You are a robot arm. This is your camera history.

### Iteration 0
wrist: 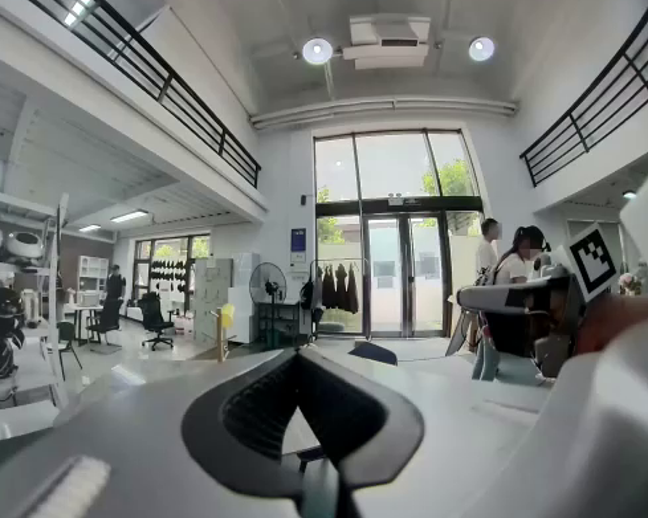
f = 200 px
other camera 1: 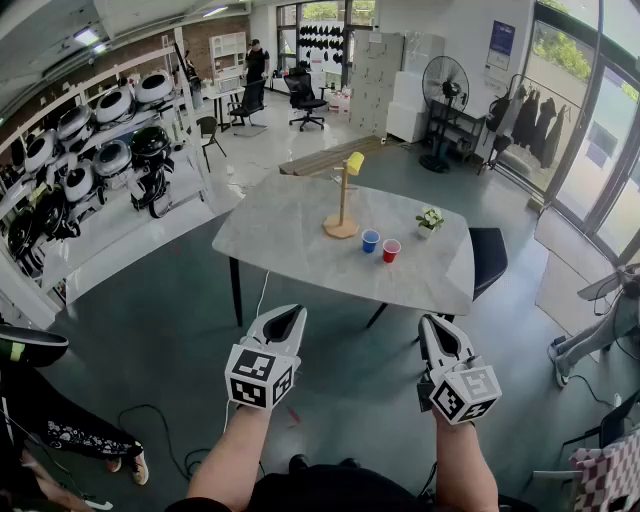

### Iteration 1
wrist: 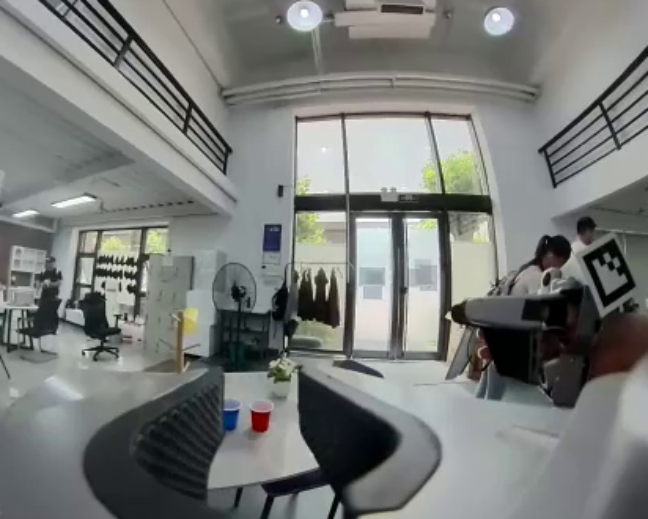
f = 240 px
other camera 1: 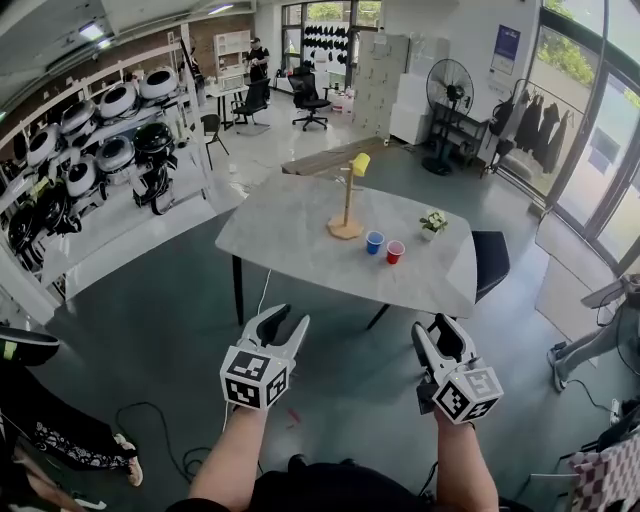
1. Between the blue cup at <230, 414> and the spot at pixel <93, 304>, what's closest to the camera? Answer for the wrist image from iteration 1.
The blue cup at <230, 414>
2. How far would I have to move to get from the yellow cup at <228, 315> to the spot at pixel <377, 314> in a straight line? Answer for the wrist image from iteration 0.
11.7 feet

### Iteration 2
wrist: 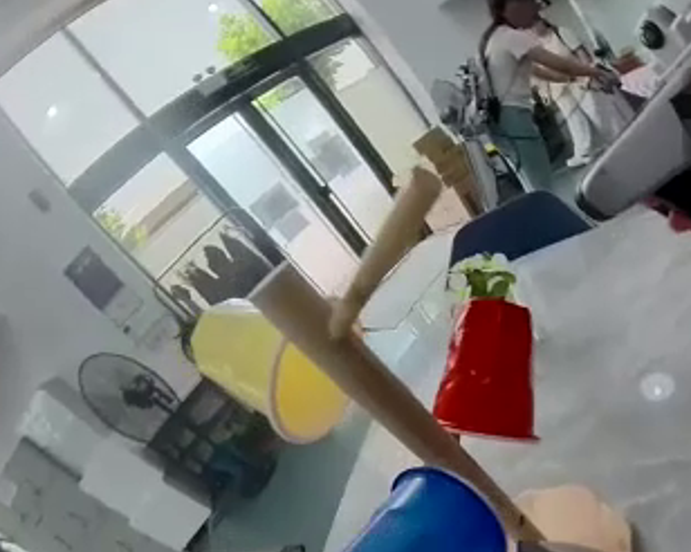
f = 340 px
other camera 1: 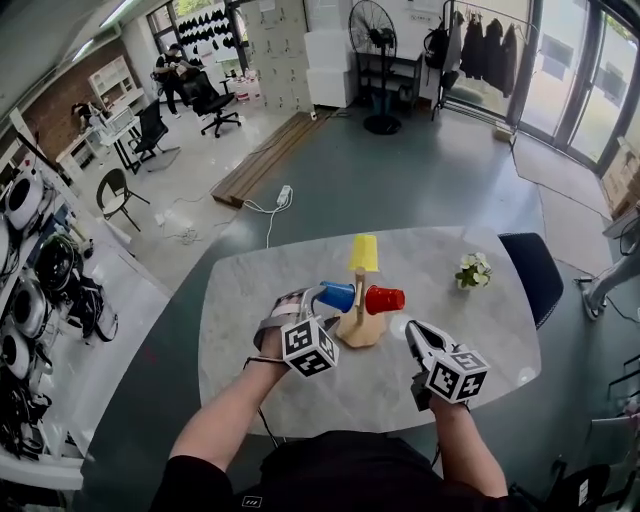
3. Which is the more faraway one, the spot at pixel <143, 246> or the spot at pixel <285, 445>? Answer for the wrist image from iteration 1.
The spot at pixel <143, 246>
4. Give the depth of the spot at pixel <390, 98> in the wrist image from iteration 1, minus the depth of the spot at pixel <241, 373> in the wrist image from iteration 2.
13.0 feet
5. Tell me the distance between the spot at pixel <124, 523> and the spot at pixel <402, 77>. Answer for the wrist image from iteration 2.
17.7 feet
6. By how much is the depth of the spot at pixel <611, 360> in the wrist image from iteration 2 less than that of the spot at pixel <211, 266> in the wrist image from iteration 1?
10.1 feet
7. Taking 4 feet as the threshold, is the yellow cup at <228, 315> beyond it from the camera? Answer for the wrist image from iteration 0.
No
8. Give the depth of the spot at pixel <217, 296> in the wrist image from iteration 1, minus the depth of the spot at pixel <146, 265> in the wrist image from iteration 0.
-3.0 feet
